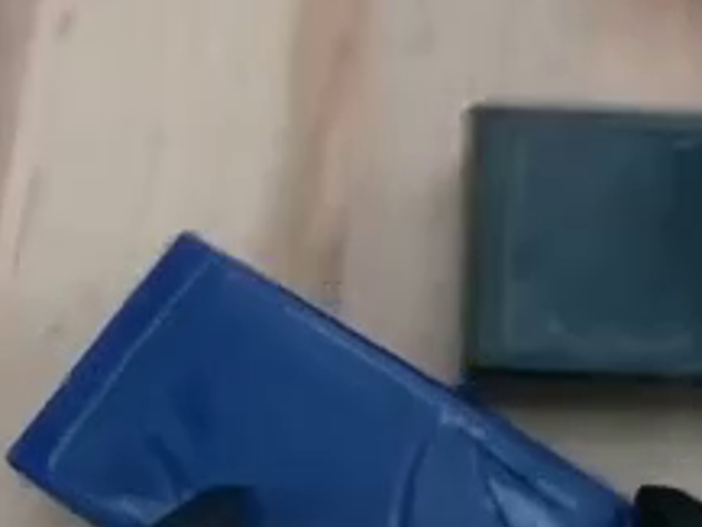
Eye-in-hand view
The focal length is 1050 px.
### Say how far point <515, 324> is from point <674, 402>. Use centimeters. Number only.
2.4

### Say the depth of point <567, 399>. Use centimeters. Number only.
11.2

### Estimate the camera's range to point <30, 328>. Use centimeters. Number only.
11.6

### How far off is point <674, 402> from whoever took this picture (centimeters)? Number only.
11.3

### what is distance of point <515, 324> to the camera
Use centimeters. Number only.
10.2

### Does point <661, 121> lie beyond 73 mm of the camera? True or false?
True.

